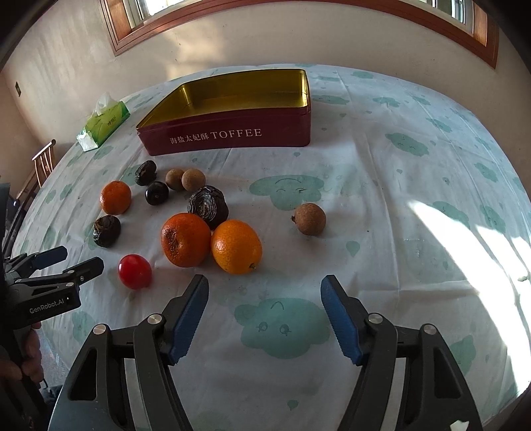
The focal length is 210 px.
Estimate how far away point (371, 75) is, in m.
0.37
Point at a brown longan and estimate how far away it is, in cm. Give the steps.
Position in the image: (310, 219)
Edges: (297, 207), (322, 232)
Span in the image = sqrt((322 - 297)^2 + (232 - 207)^2) = 35 px
Real span ≈ 2.7 cm
Distance = focal length * real span / span in the image = 210 * 2.7 / 35 = 16.2 cm
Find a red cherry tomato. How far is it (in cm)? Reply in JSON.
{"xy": [135, 271], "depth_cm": 13.8}
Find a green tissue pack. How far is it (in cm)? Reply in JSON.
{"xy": [103, 123], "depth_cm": 32.3}
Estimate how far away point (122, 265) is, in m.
0.14
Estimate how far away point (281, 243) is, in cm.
16.2
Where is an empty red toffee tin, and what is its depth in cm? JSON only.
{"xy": [232, 134], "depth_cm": 21.7}
